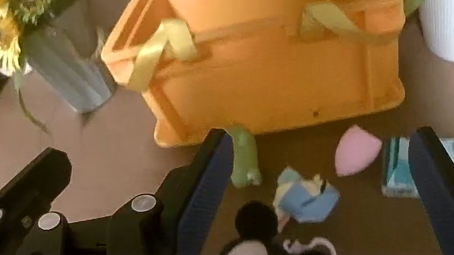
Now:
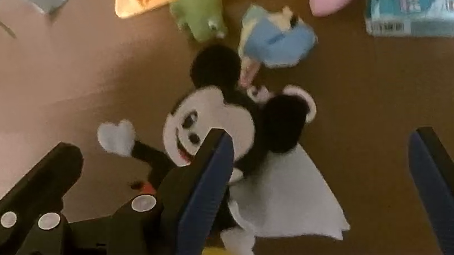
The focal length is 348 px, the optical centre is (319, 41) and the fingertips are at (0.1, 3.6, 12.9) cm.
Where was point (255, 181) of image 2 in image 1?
out of view
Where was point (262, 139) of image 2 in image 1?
out of view
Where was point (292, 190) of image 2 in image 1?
out of view
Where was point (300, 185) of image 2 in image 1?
out of view
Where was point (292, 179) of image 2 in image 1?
out of view
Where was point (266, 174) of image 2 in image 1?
out of view
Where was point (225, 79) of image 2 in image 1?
[267, 235]
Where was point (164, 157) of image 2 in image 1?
out of view
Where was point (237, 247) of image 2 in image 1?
out of view
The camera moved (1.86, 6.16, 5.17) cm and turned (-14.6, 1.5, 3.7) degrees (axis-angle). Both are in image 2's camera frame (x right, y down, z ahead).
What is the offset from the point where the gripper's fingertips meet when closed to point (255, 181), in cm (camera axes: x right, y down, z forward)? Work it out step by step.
Match in image 1: out of view, so can't triangulate
Estimated depth ~ 18.7 cm
Right of the camera ~ -3.7 cm
Down from the camera ~ 8.1 cm
Offset = (right, down, depth) - fingertips = (-3.7, 8.1, 18.7) - (0.1, 3.6, 12.9) = (-3.8, 4.5, 5.8) cm
Is that point where the fingertips would close? no
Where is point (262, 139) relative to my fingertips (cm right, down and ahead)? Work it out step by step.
Match in image 1: out of view, so can't triangulate
Estimated depth ~ 18.6 cm
Right of the camera ~ -3.2 cm
Down from the camera ~ 5.4 cm
Offset = (right, down, depth) - fingertips = (-3.2, 5.4, 18.6) - (0.1, 3.6, 12.9) = (-3.3, 1.8, 5.7) cm
Is that point where the fingertips would close? no
